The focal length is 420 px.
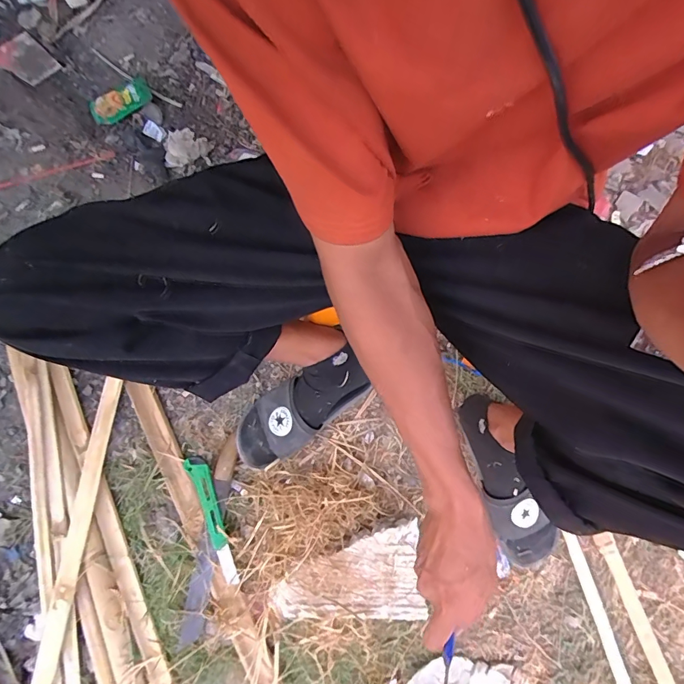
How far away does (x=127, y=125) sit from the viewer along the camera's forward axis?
82.2 centimetres

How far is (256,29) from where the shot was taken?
187mm

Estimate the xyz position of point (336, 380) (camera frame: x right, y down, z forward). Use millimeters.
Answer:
(-8, 55, 605)

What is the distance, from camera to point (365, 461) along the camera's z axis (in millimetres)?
689

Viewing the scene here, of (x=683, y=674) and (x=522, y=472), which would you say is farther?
(x=683, y=674)

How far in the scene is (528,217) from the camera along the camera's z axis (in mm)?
363

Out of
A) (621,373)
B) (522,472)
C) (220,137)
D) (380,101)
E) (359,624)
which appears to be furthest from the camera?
(220,137)

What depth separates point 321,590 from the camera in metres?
0.597

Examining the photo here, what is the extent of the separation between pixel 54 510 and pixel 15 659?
0.220 meters

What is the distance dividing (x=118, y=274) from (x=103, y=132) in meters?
0.608

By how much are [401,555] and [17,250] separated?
0.593m

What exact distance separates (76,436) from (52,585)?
218 millimetres

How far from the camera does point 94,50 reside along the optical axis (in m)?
0.861

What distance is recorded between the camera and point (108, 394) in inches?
26.64

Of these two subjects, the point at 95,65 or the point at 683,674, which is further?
the point at 95,65

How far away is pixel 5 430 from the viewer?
2.293 ft

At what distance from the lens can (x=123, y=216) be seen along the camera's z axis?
0.407m

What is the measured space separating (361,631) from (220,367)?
1.430 ft

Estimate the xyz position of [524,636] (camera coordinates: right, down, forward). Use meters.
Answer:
(0.278, 0.448, 0.646)

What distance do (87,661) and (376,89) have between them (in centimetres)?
84.7

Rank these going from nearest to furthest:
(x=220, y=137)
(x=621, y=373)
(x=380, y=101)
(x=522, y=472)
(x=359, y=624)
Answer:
(x=380, y=101)
(x=621, y=373)
(x=522, y=472)
(x=359, y=624)
(x=220, y=137)

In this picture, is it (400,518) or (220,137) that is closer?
(400,518)

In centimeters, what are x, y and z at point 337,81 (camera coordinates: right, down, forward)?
(-0.2, -12.9, 21.1)
